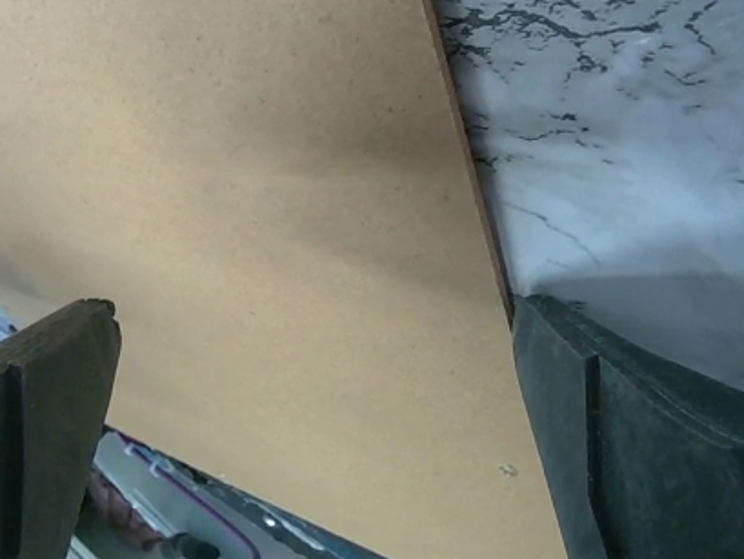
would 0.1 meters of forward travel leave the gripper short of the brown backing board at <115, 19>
no
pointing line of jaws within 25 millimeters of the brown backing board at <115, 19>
no
